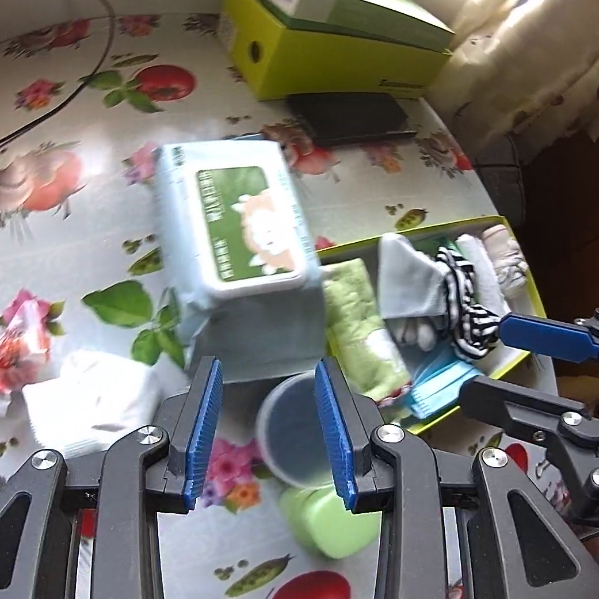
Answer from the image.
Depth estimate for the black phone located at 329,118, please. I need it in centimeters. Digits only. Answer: 35.6
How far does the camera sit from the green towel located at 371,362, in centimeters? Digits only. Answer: 23.0
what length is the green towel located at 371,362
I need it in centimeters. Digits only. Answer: 10.2
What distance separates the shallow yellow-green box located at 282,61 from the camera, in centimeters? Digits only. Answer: 30.5
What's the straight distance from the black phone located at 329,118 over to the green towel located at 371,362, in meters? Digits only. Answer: 0.265
